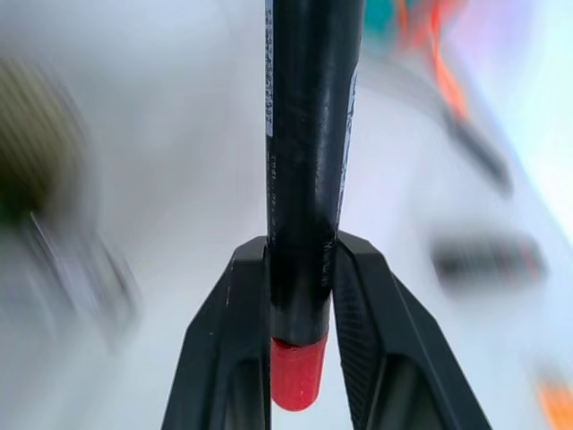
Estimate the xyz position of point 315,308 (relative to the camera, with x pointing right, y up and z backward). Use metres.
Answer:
(0.009, -0.025, -0.094)

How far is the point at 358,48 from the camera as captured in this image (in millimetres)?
72

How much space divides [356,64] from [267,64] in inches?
0.73

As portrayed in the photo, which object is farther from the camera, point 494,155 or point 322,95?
point 494,155

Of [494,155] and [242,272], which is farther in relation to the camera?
[494,155]

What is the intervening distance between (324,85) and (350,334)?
5.2cm

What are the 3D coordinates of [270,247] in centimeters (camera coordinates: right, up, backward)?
(-0.3, -0.8, -8.9)

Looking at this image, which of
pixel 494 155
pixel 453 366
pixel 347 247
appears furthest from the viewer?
pixel 494 155

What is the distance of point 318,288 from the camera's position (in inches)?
3.55

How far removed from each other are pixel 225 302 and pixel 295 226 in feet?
0.080

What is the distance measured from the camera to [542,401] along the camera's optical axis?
365 millimetres

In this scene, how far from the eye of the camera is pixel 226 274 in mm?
75

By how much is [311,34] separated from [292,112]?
0.048ft

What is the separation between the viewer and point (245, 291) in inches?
2.71

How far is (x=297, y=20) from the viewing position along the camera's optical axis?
6.4cm

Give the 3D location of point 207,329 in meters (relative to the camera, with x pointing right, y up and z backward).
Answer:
(-0.014, -0.021, -0.065)

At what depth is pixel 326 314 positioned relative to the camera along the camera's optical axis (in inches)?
3.89

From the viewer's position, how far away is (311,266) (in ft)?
0.283

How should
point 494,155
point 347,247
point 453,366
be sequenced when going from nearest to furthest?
point 453,366 < point 347,247 < point 494,155

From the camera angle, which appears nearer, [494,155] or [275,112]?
[275,112]

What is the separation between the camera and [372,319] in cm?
6.3

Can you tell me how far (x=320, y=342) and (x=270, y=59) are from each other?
0.252 feet

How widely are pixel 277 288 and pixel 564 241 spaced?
0.607 meters
